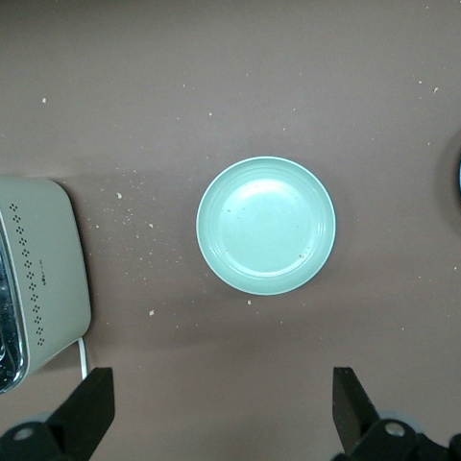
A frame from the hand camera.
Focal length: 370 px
Q: Moving left or right — which one takes the gripper toward the toaster at (19,223)?
A. right
B. left
A: B. left
Q: To put the toaster at (19,223) where the green plate at (265,223) is, should it go right or left in the photo?
A. left
B. right
A: B. right
Q: which vertical way in the frame should the gripper move to stay clear of the toaster at (19,223)?
A. up
B. down
A: B. down
Q: In this image, which way should the gripper move vertically to get closer to the green plate at (265,223)? Select up or down.
A. up
B. down
A: A. up
